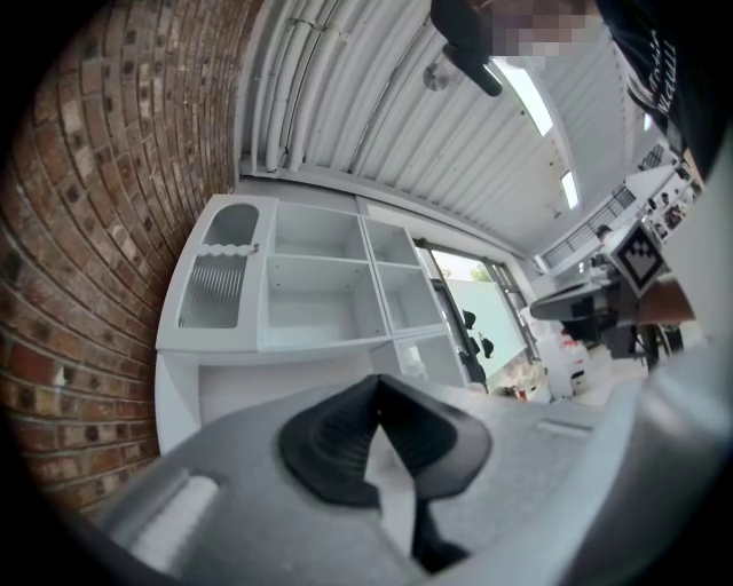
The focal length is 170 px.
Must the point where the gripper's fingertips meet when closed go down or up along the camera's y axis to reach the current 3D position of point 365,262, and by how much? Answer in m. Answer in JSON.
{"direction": "up", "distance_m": 0.163}

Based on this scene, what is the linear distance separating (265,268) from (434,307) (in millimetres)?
680

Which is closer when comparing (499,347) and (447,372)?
(447,372)

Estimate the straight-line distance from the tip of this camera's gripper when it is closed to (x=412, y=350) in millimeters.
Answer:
774

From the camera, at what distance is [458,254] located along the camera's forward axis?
2471mm

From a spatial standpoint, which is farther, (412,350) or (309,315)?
(412,350)

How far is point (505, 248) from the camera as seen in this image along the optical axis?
295.2 cm

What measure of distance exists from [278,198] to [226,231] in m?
0.769

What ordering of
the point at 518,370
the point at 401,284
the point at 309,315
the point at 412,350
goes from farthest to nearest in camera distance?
the point at 518,370 → the point at 401,284 → the point at 412,350 → the point at 309,315

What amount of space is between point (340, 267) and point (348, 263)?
1.42 inches

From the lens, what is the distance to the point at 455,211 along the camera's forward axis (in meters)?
2.162

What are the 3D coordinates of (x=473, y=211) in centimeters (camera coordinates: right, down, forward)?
(148.7, -116.7, 221.3)

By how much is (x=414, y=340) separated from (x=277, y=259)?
55.3 centimetres

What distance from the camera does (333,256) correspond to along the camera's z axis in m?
0.939

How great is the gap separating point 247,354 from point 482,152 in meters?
2.490

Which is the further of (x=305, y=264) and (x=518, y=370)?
(x=518, y=370)

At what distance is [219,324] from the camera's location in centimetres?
36.5

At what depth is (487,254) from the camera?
2826 mm

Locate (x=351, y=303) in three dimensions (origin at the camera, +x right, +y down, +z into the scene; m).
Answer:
(-0.106, 0.068, 0.828)

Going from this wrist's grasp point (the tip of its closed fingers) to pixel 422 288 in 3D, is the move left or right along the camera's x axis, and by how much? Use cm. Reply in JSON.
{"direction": "right", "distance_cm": 22.8}

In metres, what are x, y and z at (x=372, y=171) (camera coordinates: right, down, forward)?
(-0.001, -1.173, 1.503)

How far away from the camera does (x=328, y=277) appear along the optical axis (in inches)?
27.73

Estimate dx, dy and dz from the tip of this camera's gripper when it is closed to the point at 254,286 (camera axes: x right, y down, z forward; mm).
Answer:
(-341, -62, 322)

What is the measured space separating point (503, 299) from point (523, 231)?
1779 millimetres

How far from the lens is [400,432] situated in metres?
0.082

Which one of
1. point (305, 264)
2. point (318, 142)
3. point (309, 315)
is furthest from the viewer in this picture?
point (318, 142)

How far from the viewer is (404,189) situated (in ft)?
5.769
